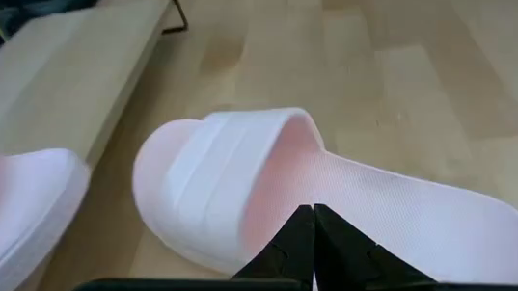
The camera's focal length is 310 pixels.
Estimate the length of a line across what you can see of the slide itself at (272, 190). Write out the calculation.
True size ~ 22.8 cm
Opposite edges: (133, 185), (497, 199)
Size in the image = sqrt((497 - 133)**2 + (199 - 185)**2) = 364 px
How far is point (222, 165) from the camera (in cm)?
17.3
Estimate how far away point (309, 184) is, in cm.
20.2
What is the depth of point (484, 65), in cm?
27.4
